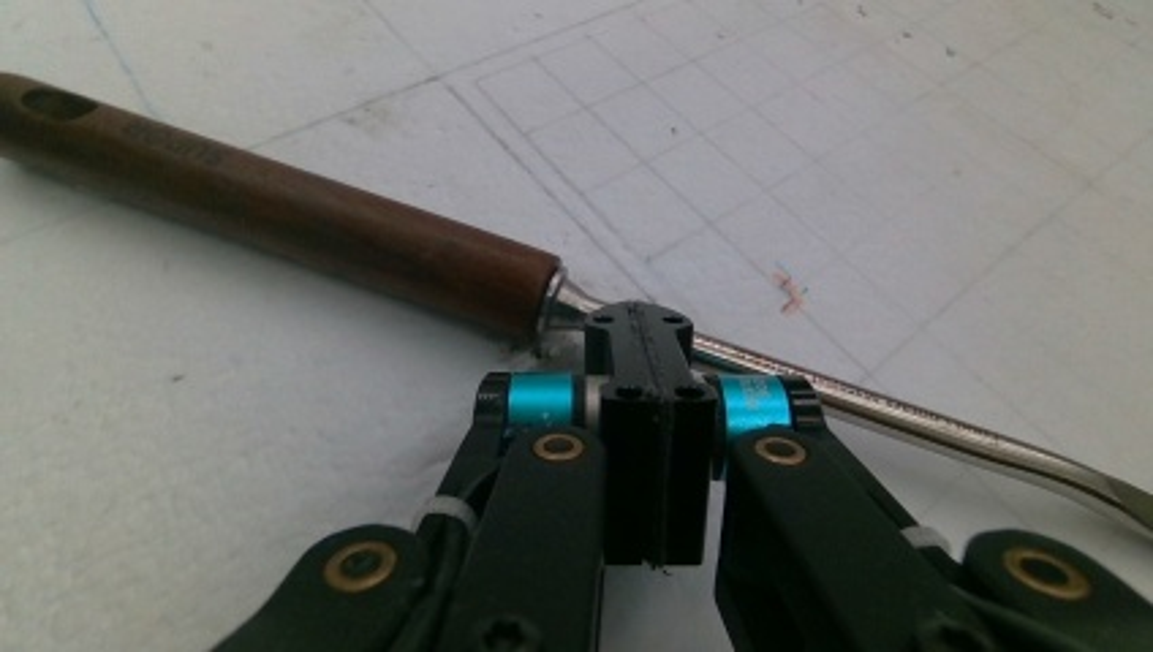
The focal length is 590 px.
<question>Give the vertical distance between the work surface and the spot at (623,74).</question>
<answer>roughly 0mm</answer>
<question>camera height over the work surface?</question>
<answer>roughly 105mm</answer>
